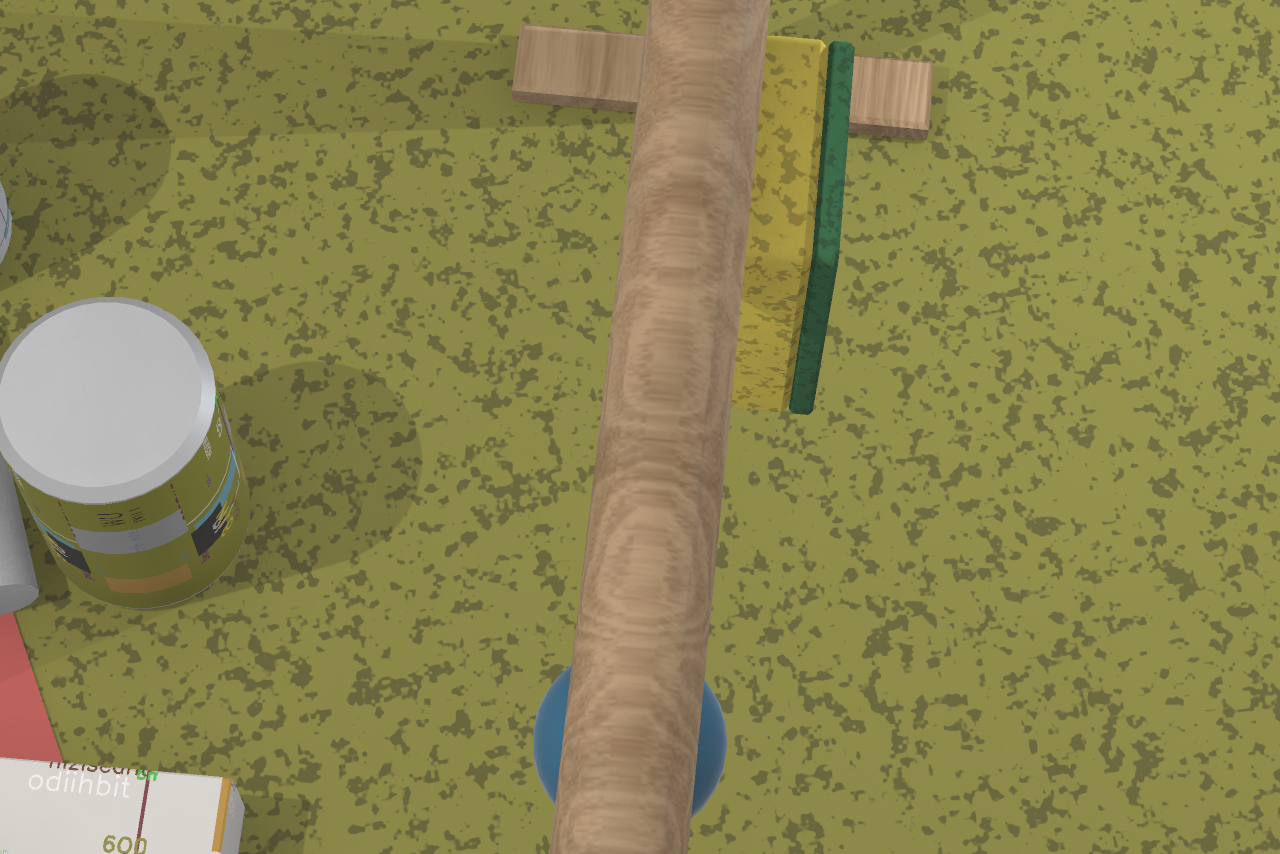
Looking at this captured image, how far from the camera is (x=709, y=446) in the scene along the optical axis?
0.600 meters

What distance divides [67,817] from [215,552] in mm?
109

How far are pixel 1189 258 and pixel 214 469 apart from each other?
0.380m

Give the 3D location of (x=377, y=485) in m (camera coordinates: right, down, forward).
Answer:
(-0.096, 0.021, 1.037)

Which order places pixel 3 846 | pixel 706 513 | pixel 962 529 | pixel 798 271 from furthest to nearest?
pixel 962 529 → pixel 3 846 → pixel 798 271 → pixel 706 513

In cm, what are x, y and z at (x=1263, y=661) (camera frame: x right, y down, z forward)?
(22.2, 8.3, 101.5)

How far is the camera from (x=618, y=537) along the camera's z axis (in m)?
0.588

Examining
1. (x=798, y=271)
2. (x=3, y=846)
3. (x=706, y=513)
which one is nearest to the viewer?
(x=706, y=513)

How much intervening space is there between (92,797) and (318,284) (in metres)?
0.223

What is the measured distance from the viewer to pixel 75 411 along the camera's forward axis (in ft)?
3.043

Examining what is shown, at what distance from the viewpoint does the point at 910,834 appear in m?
0.989

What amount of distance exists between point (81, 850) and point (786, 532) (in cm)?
27.4

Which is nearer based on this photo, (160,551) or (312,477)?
(160,551)

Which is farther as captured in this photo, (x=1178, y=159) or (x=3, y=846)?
(x=1178, y=159)

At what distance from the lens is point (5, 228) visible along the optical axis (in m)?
1.058

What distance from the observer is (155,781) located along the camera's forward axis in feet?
3.117

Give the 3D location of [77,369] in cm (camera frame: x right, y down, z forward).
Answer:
(-18.4, -1.9, 93.3)

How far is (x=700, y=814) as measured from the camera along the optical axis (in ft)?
3.250

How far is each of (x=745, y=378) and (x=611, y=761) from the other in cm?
15.9

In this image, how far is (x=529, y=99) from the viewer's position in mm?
1096

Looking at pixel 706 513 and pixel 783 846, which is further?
pixel 783 846

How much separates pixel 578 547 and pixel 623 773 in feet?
1.520

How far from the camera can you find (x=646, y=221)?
2.027ft
